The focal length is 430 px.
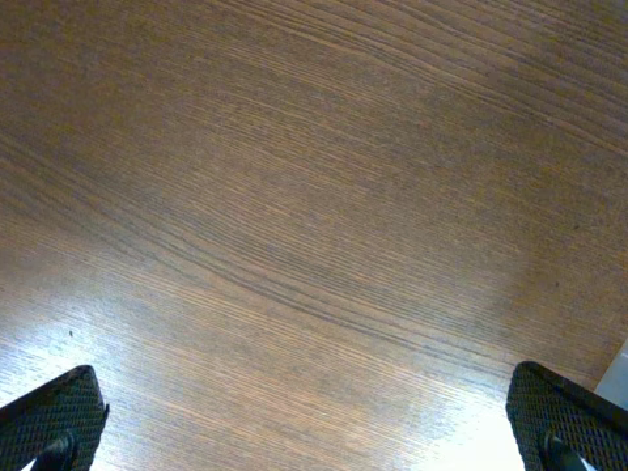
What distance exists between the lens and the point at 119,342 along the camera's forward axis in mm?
298

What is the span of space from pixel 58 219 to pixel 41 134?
0.183ft

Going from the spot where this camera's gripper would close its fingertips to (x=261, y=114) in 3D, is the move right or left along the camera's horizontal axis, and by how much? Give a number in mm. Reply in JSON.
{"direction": "left", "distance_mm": 30}

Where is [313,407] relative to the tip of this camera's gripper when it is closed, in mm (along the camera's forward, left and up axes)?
(204, -1, -87)

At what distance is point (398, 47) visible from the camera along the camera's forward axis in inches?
9.60

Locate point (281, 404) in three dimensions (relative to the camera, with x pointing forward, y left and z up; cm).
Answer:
(30.0, 2.3, -12.0)

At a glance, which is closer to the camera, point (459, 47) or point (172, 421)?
point (459, 47)

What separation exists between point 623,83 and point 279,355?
26.6 cm

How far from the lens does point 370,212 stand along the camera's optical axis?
0.266 meters

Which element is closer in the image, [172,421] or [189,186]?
[189,186]

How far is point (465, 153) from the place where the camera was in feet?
0.834

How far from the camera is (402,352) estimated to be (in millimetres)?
285

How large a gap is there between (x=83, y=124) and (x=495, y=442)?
349mm

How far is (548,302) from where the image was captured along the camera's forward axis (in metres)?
0.271

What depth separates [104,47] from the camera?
0.255m

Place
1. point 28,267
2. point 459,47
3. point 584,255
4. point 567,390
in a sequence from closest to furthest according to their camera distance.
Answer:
1. point 567,390
2. point 459,47
3. point 584,255
4. point 28,267

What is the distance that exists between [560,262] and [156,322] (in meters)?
0.268

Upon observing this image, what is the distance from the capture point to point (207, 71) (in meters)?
0.254

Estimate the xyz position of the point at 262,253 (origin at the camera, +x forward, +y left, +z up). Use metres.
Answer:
(0.277, 0.034, -0.011)

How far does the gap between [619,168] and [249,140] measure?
221mm

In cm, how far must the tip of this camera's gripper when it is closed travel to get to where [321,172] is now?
18.3

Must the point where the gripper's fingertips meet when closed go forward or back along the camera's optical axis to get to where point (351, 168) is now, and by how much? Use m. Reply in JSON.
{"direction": "forward", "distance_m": 0.166}

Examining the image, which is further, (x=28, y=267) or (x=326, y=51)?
(x=28, y=267)

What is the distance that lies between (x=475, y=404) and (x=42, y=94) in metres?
0.349

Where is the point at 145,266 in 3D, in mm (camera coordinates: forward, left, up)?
(284, 113, -21)

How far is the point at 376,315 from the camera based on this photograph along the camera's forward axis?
0.921 feet

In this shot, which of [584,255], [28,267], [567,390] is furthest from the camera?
[28,267]
